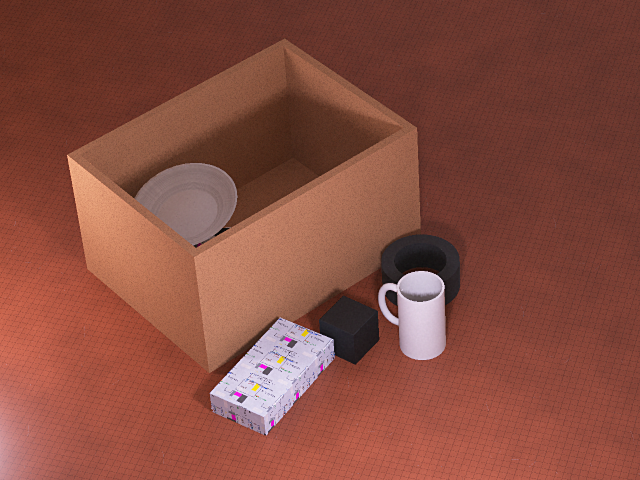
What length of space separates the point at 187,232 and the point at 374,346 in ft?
1.041

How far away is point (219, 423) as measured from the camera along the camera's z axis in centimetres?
289.1

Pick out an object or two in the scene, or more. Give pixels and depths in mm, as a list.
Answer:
- mug [418, 314]: 2902 mm
- box [272, 376]: 2899 mm

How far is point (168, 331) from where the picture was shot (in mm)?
3011

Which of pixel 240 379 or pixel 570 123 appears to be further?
pixel 570 123

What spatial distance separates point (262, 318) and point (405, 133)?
33.2 centimetres

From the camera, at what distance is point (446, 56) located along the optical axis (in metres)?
3.489

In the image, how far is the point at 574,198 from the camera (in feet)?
10.503

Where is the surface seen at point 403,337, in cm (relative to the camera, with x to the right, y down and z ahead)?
(11.7, 13.7, 295.1)

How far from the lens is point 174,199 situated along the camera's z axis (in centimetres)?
308.2

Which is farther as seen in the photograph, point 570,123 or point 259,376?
point 570,123

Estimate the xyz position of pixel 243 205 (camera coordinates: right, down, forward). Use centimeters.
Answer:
(-11.7, -5.3, 323.0)

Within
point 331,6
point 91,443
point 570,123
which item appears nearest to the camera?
point 91,443

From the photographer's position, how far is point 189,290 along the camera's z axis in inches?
113.55

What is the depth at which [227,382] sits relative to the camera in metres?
2.895

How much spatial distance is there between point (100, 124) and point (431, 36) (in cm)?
57.8

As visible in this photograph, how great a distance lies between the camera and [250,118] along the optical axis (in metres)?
3.199

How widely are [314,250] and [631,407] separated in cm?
49.5
